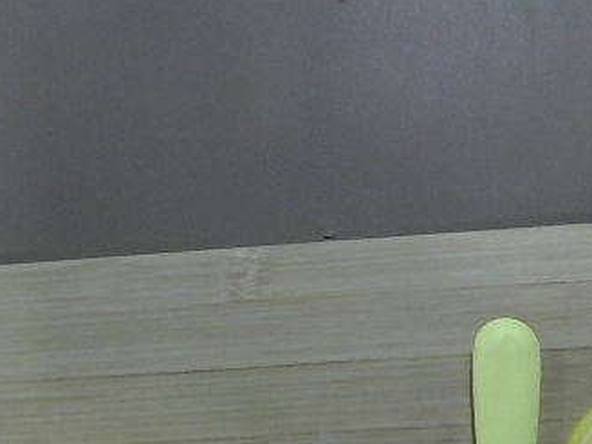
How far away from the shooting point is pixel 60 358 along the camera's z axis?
11.78 inches

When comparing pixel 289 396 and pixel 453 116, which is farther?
pixel 453 116

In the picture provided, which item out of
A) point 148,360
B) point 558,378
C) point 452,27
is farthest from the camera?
point 452,27

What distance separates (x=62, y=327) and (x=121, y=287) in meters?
0.02

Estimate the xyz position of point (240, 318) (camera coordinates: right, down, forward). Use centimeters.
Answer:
(-1.9, 3.3, 29.4)

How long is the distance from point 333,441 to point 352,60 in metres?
0.14

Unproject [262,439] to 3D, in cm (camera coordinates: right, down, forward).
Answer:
(-1.1, 7.3, 28.5)

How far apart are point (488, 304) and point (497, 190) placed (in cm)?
4.6

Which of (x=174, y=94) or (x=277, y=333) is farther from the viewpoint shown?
(x=174, y=94)

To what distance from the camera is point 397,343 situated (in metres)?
0.28

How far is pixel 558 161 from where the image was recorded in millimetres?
305

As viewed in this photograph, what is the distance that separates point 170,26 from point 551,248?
0.17 meters

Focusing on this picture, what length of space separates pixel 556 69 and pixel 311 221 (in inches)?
4.36

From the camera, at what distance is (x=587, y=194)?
30.1cm

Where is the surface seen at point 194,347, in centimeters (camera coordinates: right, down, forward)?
(-3.5, 4.3, 29.4)

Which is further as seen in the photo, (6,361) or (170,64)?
(170,64)

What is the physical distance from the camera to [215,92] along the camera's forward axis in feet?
1.07

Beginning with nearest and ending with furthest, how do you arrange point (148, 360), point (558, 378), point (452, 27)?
point (558, 378), point (148, 360), point (452, 27)

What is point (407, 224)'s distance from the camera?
0.31 m

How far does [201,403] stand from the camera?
0.951 feet

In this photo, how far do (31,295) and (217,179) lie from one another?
7.8cm

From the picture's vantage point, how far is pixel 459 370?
0.28m

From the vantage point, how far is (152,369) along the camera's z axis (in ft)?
0.97
